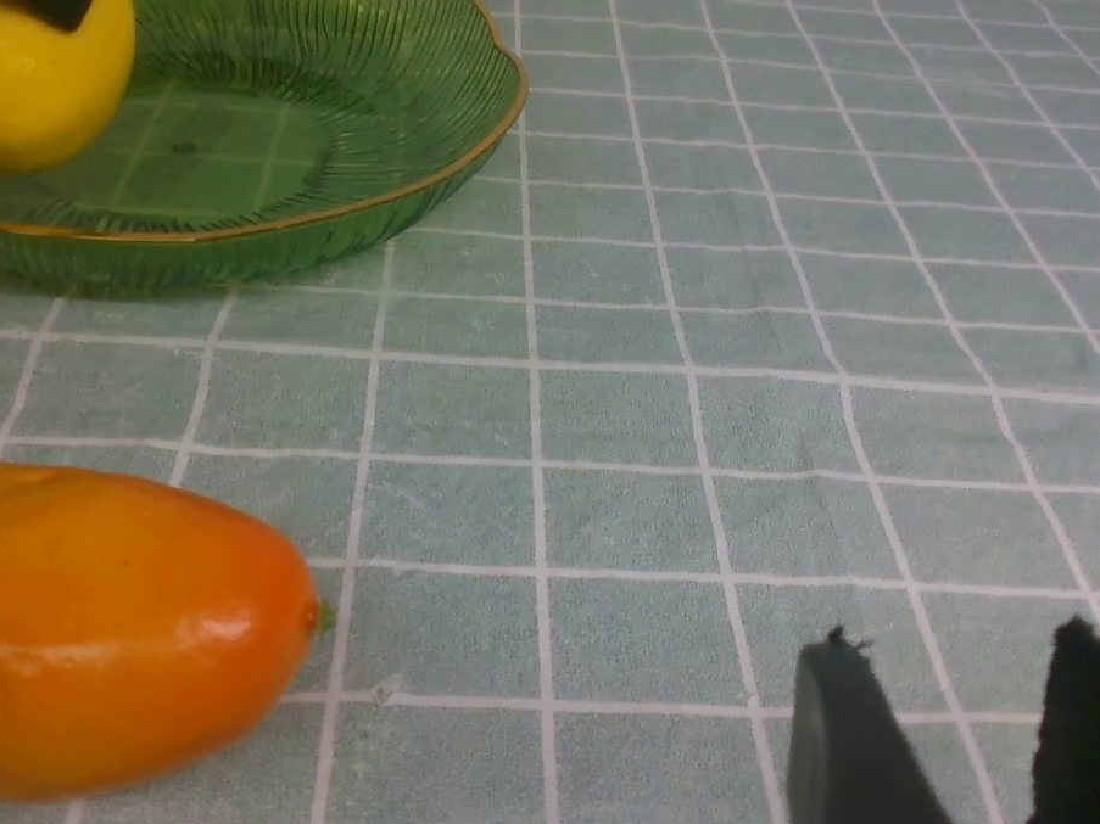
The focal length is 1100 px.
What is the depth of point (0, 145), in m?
0.330
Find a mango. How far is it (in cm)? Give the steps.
Position in the image: (6, 621)
Endpoints: (7, 798), (31, 467)
Size in the image = sqrt((31 - 7)**2 + (798 - 467)**2) = 332 px
Real size ~ 6.2 cm
Depth = focal length * real size / size in the image = 1100 * 6.2 / 332 = 20.5 cm
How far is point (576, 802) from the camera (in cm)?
23.0
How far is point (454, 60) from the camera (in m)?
0.425
